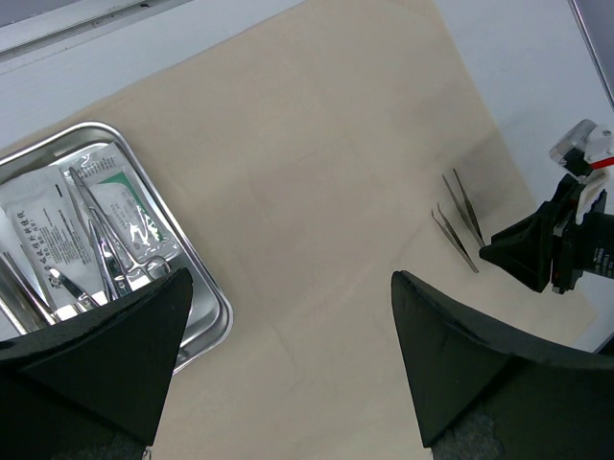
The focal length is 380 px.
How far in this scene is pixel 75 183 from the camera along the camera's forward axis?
1.174 ft

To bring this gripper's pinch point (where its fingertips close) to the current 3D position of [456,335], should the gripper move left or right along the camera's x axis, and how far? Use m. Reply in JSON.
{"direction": "right", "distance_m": 0.040}

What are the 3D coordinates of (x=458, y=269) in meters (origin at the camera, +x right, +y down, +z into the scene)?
(0.206, 0.048, 0.506)

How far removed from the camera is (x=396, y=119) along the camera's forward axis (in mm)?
481

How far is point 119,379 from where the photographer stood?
92 millimetres

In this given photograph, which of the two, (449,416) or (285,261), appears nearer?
(449,416)

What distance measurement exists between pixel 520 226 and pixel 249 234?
0.298 metres

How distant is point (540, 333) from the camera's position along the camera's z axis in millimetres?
554

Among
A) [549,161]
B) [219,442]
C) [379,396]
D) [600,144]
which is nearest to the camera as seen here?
[600,144]

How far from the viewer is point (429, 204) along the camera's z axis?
0.494m

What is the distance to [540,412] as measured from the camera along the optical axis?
5.6cm

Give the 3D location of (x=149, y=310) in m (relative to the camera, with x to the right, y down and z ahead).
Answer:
(-0.045, 0.022, 0.109)

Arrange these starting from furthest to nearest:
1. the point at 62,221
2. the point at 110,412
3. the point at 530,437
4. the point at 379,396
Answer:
1. the point at 379,396
2. the point at 62,221
3. the point at 110,412
4. the point at 530,437

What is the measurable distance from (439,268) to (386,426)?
0.212 m

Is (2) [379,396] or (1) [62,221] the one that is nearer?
(1) [62,221]

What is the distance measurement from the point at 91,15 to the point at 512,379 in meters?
0.486

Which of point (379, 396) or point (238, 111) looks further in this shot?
point (379, 396)

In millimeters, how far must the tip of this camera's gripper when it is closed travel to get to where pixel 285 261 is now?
281

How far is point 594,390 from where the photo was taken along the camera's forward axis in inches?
1.80

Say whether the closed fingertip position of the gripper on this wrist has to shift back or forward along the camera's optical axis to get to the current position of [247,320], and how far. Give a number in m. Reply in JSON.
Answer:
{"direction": "forward", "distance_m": 0.265}

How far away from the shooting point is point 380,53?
476 millimetres

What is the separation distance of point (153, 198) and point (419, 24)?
408 millimetres

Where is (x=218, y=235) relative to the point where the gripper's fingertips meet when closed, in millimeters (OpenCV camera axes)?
(-88, -16, 257)

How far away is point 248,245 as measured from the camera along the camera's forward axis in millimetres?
417

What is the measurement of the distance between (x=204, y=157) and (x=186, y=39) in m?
0.128

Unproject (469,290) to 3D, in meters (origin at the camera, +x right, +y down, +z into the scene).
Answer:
(0.224, 0.077, 0.512)

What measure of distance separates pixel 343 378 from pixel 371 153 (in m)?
0.275
